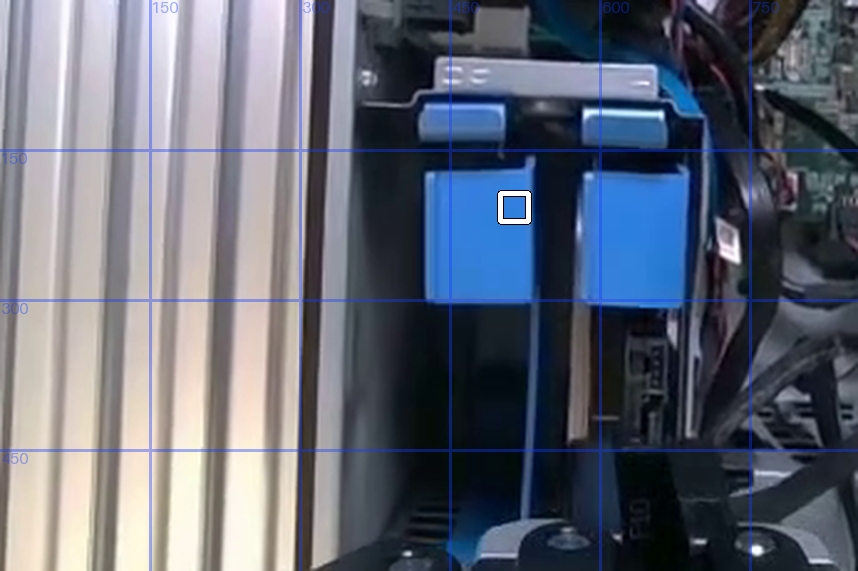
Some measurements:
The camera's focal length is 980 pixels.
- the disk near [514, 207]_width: 2.1 cm
